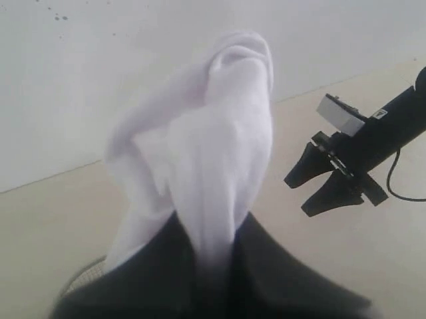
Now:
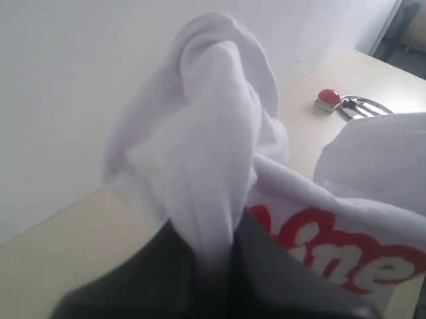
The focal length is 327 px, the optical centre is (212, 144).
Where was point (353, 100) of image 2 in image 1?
out of view
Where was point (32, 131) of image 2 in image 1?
[227, 27]
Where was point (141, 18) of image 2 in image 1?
out of view
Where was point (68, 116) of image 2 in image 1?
[257, 19]
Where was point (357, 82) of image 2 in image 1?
out of view
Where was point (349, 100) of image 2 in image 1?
out of view
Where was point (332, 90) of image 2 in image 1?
out of view
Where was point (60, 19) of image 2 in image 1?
out of view
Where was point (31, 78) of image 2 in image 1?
out of view
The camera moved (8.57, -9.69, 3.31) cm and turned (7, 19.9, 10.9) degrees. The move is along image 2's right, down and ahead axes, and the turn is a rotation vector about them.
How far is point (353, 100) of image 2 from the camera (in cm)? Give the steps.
Match in image 1: out of view, so can't triangulate
Estimated depth ≈ 137.9 cm
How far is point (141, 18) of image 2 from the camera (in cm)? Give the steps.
Match in image 1: out of view, so can't triangulate
Estimated depth ≈ 58.9 cm
